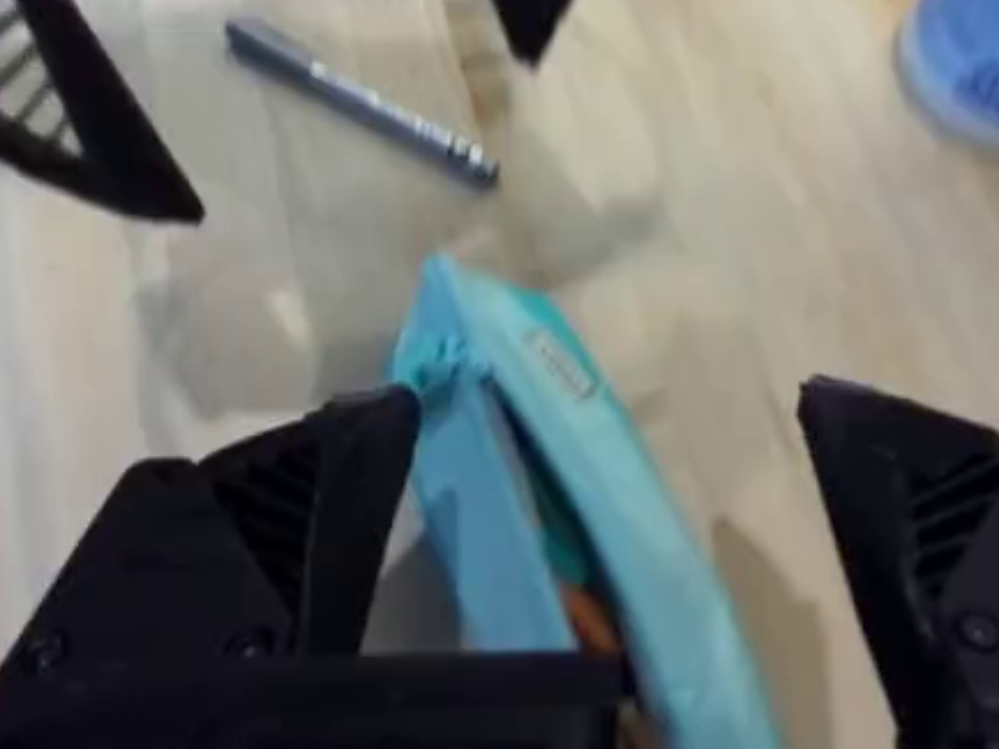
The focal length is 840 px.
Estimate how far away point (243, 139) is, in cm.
37.8
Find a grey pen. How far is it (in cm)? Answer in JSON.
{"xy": [367, 107], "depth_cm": 39.0}
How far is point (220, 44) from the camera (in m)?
0.394
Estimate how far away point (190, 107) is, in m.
0.380
